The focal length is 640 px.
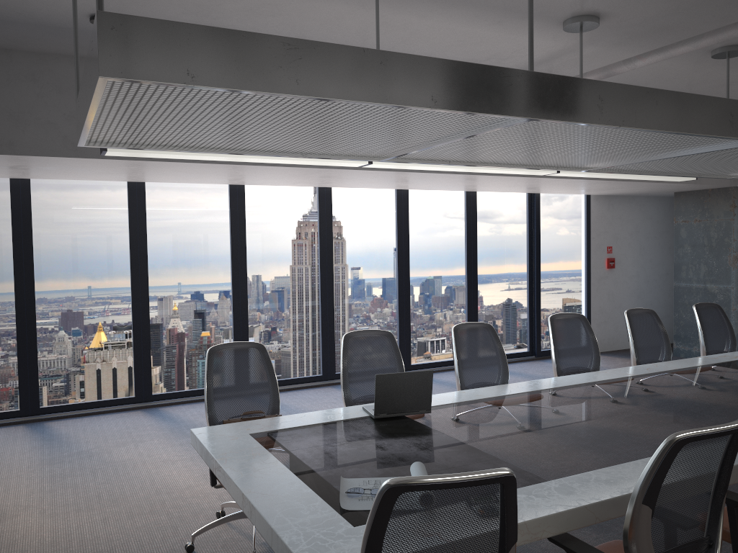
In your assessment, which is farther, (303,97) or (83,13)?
(83,13)

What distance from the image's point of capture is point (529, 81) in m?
2.61

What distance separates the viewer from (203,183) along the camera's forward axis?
7.54 metres

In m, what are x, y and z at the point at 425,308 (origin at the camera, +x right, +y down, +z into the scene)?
(0.80, 0.45, 8.99)

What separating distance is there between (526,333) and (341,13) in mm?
6674

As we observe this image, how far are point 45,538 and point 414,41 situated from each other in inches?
168

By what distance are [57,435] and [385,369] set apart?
11.9 ft

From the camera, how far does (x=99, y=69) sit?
188 centimetres

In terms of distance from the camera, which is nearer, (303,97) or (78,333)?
(303,97)

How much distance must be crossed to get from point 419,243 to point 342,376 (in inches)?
182

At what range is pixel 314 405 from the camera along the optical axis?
23.7ft

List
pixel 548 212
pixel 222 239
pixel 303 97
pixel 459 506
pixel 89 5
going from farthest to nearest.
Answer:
pixel 548 212 > pixel 222 239 > pixel 89 5 > pixel 303 97 > pixel 459 506

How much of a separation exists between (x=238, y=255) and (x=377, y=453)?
16.3 feet

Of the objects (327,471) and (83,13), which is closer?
(327,471)

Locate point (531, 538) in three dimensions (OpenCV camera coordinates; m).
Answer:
(0.61, 0.98, 2.39)

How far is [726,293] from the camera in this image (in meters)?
9.13

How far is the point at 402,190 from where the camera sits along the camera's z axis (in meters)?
8.75

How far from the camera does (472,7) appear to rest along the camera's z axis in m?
4.22

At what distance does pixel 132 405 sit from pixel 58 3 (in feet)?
14.9

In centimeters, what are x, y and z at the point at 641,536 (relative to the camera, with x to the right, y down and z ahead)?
(94, 89, 220)

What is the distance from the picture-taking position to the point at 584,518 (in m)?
2.51

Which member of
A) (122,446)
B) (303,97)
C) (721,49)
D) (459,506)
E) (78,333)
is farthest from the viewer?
(78,333)

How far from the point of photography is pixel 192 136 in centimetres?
300
